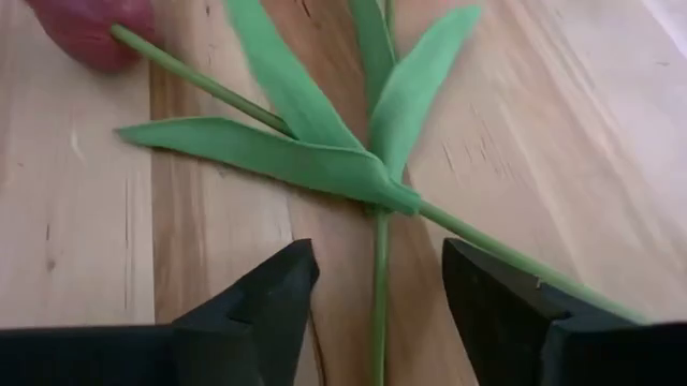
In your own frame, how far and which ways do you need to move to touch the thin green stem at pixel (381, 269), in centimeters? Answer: Left 0.1 cm, down 0.3 cm and back 0.4 cm.
